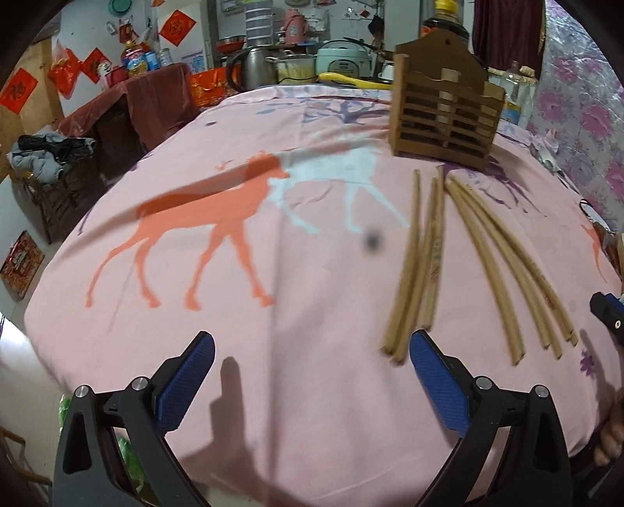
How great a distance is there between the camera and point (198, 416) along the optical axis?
96 mm

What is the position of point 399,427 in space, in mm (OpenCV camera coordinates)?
(43, 80, 94)

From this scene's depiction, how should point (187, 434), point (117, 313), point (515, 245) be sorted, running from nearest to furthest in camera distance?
point (187, 434), point (117, 313), point (515, 245)

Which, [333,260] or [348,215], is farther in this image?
[348,215]

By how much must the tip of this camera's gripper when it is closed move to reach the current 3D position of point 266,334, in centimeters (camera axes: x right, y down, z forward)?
(-2.6, 0.4, -0.2)

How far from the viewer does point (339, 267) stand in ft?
0.52

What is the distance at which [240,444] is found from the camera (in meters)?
0.09

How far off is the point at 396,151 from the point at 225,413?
31.8cm

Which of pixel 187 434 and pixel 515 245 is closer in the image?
pixel 187 434

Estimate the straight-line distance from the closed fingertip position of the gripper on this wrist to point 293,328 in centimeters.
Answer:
1.1

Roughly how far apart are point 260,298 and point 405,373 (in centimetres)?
9.4

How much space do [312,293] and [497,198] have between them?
25.4cm

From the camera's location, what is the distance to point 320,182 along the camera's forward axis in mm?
224

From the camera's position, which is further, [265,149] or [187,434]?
[265,149]

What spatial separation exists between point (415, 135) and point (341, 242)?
0.652 ft

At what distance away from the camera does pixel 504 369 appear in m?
0.10

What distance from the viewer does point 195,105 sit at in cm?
149.9

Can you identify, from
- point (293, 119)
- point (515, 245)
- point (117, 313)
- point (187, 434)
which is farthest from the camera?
point (293, 119)

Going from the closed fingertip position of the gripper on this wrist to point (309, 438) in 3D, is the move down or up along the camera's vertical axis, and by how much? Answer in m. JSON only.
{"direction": "down", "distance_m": 0.047}

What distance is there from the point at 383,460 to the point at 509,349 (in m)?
0.11

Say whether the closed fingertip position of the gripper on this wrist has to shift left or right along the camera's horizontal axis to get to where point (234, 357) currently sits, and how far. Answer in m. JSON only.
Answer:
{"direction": "left", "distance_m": 0.043}

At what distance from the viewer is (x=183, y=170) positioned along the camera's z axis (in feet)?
0.84

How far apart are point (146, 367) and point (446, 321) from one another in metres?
0.19

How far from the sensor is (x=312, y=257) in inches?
6.45

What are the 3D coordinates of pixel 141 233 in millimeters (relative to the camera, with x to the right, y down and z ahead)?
(-162, -30, 183)

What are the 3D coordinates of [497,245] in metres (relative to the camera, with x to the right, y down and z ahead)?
(0.169, -0.018, 0.172)

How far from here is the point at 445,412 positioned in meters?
0.07
